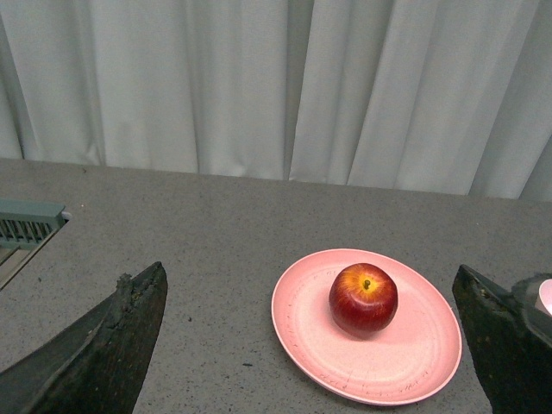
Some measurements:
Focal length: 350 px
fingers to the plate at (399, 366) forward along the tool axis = 166 mm.
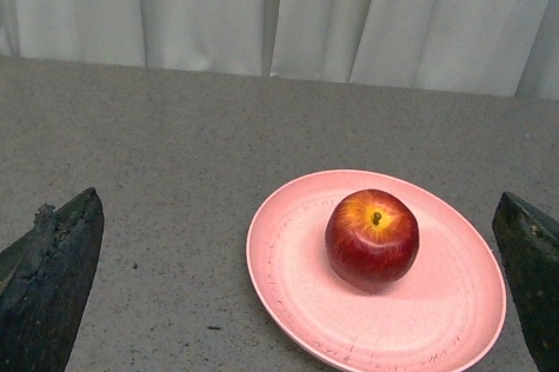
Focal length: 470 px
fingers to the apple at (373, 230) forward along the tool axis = 211 mm.
